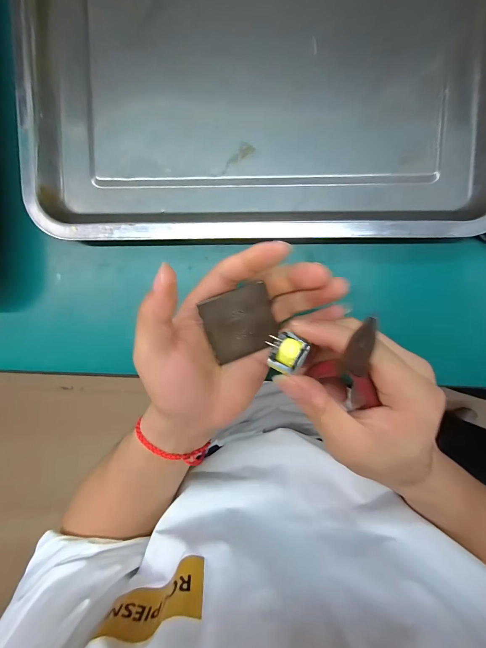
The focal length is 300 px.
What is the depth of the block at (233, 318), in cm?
21.3
